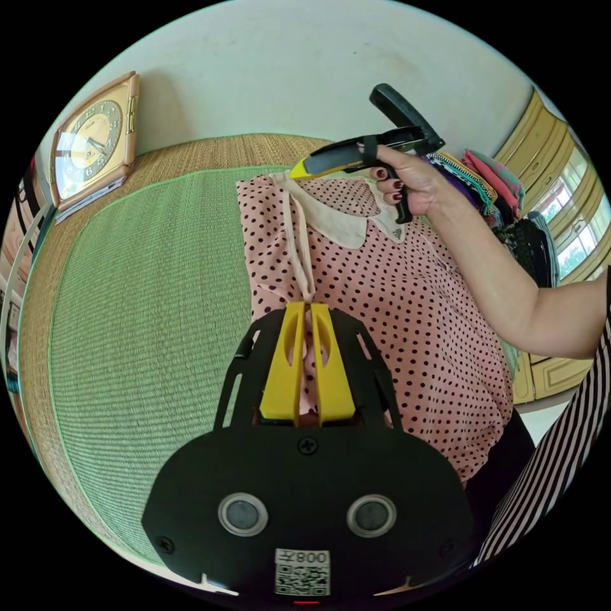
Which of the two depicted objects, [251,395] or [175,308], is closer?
[251,395]

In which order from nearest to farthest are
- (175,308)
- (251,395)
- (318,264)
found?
1. (251,395)
2. (175,308)
3. (318,264)

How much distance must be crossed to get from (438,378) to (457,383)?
0.166 feet

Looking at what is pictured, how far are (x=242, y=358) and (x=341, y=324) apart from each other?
0.057 metres

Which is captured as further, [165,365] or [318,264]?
[318,264]

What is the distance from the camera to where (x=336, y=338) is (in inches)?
3.71

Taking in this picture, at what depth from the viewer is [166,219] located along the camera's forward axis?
0.211 m

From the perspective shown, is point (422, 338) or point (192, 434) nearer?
point (192, 434)

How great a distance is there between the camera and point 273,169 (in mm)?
306

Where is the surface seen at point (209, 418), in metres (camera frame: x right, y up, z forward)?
(-0.099, -0.107, 0.146)

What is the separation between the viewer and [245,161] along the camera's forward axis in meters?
0.303

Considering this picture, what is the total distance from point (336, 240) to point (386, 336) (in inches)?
6.23

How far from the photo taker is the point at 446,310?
240 millimetres

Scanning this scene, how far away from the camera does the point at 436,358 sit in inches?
8.16

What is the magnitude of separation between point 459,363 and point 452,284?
162mm

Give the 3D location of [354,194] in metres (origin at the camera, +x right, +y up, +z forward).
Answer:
(0.098, 0.249, 0.327)

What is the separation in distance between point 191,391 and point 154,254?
0.630 ft

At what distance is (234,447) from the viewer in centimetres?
4.5

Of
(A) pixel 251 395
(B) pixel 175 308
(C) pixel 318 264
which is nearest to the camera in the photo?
(A) pixel 251 395

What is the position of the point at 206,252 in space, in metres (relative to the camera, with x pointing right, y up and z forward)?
(-0.135, 0.079, 0.210)

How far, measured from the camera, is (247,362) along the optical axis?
8.0 cm

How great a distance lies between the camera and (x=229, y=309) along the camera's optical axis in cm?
19.3

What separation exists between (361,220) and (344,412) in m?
0.316
